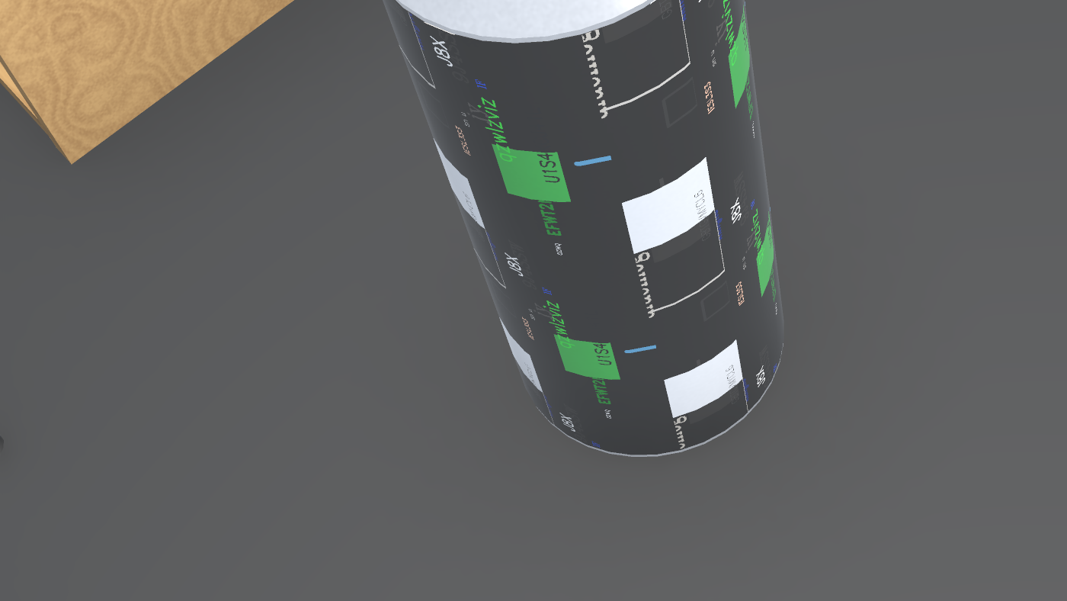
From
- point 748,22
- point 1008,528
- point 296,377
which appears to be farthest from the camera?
point 748,22

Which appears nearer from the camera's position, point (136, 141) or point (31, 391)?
point (31, 391)

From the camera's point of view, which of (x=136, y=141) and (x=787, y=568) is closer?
(x=787, y=568)

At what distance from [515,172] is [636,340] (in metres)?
0.051

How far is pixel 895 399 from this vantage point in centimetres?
36.3

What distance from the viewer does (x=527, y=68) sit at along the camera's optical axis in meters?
0.261

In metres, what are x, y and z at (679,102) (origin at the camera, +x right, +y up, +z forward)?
(0.021, 0.029, 0.277)

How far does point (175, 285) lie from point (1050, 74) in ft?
0.625

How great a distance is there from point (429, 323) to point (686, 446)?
64mm

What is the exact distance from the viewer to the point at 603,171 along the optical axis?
282 mm

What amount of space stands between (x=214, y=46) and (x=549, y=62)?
0.194 metres

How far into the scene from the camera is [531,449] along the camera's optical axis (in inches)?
14.61

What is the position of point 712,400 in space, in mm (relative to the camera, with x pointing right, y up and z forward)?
(33, -18, 349)

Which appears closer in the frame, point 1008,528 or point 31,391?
point 1008,528

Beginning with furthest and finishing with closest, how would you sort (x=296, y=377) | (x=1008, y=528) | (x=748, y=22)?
(x=748, y=22), (x=296, y=377), (x=1008, y=528)

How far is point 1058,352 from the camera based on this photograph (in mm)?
362

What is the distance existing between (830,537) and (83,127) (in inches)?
7.55

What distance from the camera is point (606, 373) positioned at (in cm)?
33.4

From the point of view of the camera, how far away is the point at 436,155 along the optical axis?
41.3 centimetres

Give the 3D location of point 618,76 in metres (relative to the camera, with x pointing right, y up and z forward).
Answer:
(0.012, 0.031, 0.265)

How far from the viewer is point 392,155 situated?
415 mm

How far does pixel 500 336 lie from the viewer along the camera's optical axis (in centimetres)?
38.6
